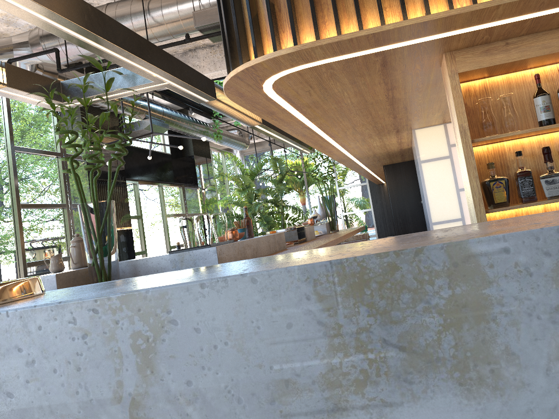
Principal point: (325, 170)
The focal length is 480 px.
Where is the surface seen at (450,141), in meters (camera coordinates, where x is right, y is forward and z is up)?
(1.29, 5.02, 0.31)

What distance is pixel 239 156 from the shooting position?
15606mm

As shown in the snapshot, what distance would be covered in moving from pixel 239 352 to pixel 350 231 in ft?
18.5

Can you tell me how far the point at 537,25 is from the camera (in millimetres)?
2417

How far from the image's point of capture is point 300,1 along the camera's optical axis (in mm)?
2313

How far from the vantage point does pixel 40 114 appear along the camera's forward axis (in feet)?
24.4

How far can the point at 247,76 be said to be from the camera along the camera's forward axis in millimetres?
2442

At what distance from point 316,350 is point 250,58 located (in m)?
2.02

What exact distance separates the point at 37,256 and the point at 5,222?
71cm

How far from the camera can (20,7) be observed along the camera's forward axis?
1984 millimetres

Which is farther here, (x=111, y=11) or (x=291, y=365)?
(x=111, y=11)

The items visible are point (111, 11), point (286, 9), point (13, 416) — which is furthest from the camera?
point (111, 11)

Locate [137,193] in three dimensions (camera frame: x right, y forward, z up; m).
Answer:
(-3.72, 9.61, -0.45)

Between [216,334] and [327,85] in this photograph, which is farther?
[327,85]

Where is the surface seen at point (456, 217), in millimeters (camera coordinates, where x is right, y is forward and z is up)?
(1333, 4953, -483)

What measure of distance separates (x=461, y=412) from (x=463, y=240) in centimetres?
21

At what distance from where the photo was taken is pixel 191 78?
11.1ft

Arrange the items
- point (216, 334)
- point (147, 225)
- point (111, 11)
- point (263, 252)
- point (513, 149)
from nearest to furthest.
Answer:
point (216, 334), point (513, 149), point (263, 252), point (111, 11), point (147, 225)

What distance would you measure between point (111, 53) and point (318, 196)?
179 inches

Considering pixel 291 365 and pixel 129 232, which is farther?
pixel 129 232

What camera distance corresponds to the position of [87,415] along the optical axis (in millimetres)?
672

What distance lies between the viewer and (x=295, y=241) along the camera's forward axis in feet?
16.1

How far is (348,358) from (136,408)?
0.30 m
